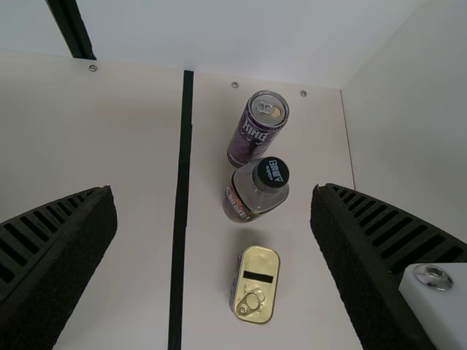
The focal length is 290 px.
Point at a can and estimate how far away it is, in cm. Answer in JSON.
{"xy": [258, 128], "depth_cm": 36.6}
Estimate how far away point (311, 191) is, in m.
0.510
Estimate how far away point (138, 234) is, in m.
0.428
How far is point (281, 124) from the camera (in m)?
0.365
